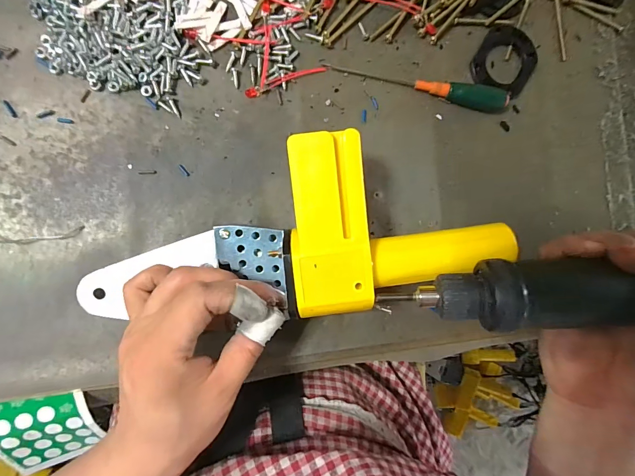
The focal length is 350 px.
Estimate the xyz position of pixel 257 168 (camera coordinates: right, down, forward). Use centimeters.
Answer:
(-4.4, -5.1, 25.4)

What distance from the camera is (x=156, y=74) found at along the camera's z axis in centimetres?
24.1

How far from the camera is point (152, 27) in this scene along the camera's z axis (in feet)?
0.788

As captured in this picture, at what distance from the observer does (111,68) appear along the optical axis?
234mm

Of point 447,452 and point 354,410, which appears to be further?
point 447,452

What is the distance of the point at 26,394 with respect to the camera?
0.226 meters

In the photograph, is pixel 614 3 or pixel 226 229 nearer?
pixel 226 229

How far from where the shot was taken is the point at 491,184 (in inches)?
11.24

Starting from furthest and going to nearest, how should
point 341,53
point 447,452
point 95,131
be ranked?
point 447,452
point 341,53
point 95,131

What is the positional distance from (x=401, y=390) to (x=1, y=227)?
0.363 metres

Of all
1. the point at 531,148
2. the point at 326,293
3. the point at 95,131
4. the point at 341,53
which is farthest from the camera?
the point at 531,148

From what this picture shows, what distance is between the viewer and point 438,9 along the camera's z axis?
10.81 inches

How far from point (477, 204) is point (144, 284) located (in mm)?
252

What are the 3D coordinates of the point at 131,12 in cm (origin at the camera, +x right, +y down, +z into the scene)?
(-12.8, -15.5, 23.8)

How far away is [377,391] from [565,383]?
0.543 feet

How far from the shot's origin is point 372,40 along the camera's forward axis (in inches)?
10.74

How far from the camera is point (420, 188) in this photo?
0.902 feet

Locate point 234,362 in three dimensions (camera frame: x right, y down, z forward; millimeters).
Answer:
(-46, 69, 192)

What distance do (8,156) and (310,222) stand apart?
20.5 centimetres

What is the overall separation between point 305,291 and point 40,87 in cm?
22.3

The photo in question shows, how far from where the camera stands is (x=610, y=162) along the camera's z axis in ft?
1.008

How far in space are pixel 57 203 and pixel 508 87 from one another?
0.356m
